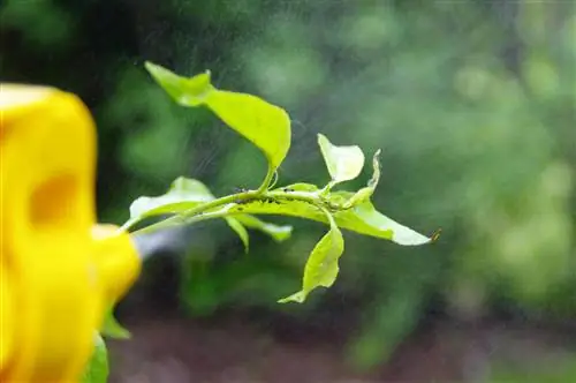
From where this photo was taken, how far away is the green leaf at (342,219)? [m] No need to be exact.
0.52 m

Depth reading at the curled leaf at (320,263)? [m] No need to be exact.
0.51 m

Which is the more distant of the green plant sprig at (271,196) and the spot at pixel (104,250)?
the green plant sprig at (271,196)

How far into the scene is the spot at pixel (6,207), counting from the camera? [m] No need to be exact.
0.38 m

